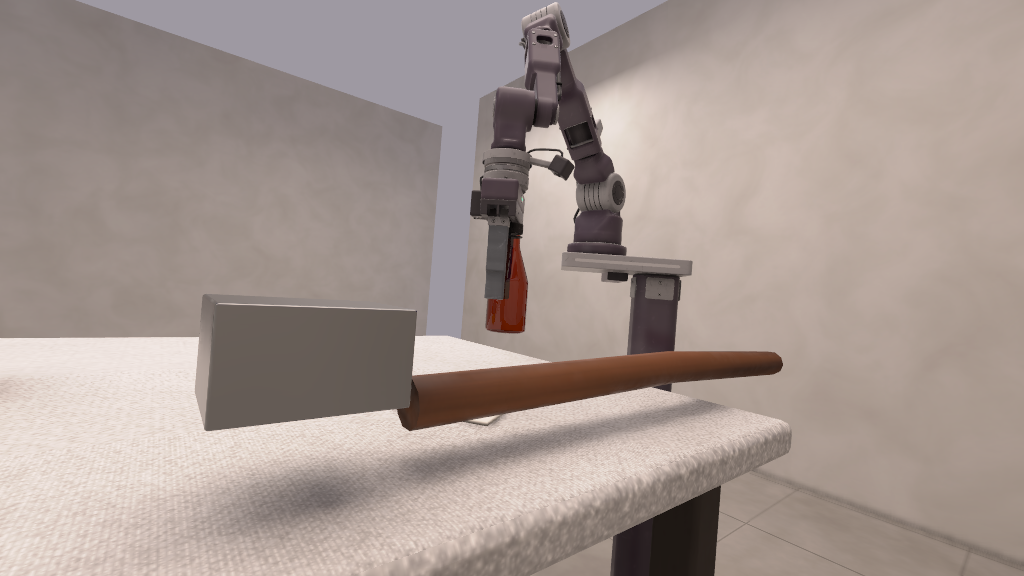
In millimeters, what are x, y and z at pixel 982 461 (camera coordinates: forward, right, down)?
(1745, 1898, 700)

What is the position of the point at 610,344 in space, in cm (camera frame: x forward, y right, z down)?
(320.6, 73.0, 41.9)

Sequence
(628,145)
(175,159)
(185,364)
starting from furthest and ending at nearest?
(175,159), (628,145), (185,364)

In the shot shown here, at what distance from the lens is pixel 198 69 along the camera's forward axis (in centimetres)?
408.7

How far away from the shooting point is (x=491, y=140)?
457.2 cm

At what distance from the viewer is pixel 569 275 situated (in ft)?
11.723

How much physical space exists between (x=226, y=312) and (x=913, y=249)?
2.610 metres

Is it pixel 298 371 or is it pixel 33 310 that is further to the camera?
pixel 33 310

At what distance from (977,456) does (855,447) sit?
40.3cm

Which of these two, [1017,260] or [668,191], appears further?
[668,191]

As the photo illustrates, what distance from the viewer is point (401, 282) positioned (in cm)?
546.7

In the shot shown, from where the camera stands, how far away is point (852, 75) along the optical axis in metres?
2.164

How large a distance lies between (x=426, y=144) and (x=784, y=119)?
424.2 centimetres

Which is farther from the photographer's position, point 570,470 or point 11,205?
point 11,205

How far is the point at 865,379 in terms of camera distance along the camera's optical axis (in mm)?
2047

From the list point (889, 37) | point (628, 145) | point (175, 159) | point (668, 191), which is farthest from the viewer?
point (175, 159)

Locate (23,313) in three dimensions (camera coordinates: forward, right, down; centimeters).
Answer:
(345.3, -390.1, 20.4)

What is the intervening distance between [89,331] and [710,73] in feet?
17.245

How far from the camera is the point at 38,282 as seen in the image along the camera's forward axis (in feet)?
11.474

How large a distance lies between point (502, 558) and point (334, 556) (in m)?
0.105

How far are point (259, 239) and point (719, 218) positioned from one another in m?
4.281

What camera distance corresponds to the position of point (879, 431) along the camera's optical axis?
1996 millimetres

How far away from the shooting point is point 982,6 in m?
1.828
